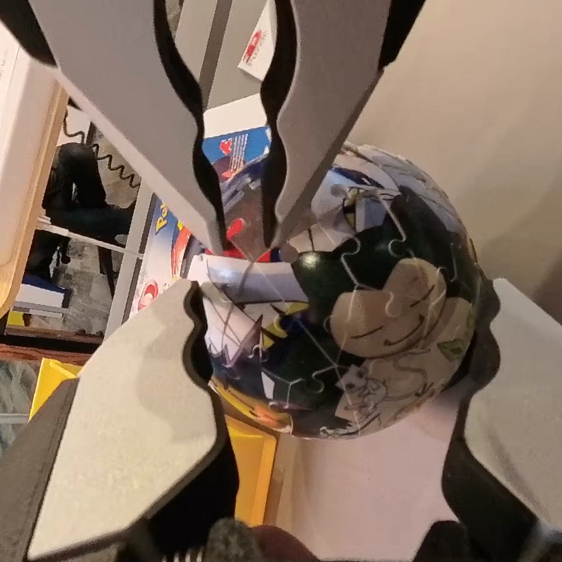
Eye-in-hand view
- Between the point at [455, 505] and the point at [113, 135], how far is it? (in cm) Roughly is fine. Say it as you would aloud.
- ten centimetres
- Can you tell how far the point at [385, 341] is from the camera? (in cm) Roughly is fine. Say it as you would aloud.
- thirteen centimetres
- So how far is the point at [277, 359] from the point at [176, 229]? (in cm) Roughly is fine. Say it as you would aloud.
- twenty-seven centimetres
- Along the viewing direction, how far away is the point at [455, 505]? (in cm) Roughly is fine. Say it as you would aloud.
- seven centimetres
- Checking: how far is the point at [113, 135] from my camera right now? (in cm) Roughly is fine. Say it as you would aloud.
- ten centimetres
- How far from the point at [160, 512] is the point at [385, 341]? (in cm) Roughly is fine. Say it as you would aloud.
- nine centimetres
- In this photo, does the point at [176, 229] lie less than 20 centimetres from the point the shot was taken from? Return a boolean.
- false
